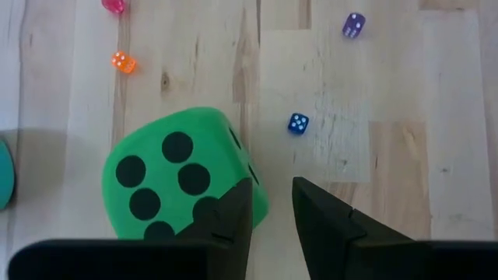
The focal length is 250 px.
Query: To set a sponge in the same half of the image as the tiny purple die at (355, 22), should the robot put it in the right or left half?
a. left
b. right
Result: b
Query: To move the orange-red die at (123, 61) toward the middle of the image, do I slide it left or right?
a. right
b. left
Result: a
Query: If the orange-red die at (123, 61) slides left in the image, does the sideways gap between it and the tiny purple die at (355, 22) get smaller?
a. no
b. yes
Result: a
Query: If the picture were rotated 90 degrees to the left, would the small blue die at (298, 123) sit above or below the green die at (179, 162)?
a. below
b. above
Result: b
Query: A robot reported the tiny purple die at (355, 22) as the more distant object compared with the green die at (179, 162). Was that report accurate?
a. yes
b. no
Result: a
